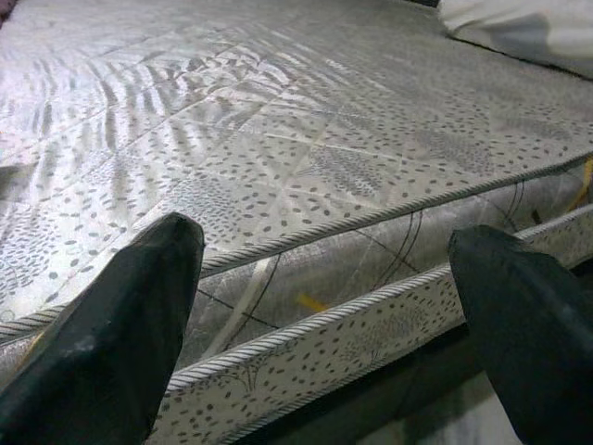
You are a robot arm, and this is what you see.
**Question:** Estimate the distance between the camera and point (x=337, y=267).
**Answer:** 0.313 m

**Question:** I need the actual distance from point (x=337, y=267) to point (x=100, y=92), not the on-screen one.
**Answer:** 0.458 m

**Question:** How far does the camera sit from point (x=69, y=201)?
**Answer:** 0.334 m

**Question:** I'm wondering how far point (x=259, y=134) is from point (x=391, y=171).
**Answer:** 0.163 m

**Question:** What's the camera depth reading for point (x=362, y=114)?
**Answer:** 0.516 m

**Question:** How far into the scene is point (x=259, y=134), counting from the camera?
**Answer:** 0.454 m

**Question:** How much is the distance from point (x=410, y=305) to point (x=362, y=114)?
**Answer:** 0.272 m

**Question:** I'd like the distance from the camera to point (x=100, y=92).
**Answer:** 0.547 m

